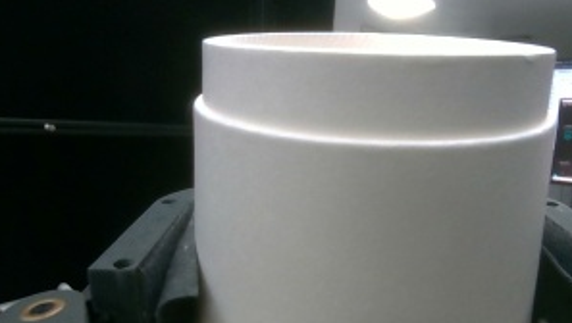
1. If I'm looking through this camera, how far away is pixel (128, 29) in millimeters? Digits only.
1269
2. Is distance camera to pixel (66, 195) smaller than 500mm? Answer yes or no.
no
3. Which one is more distant from the lens: the single white cup at pixel (372, 223) or pixel (47, 229)?
pixel (47, 229)
4. Please determine whether pixel (133, 18) is closer to the camera than pixel (228, 172). Answer yes or no.
no
5. what depth is pixel (370, 225) at
(in millimeters) Digits only.
54
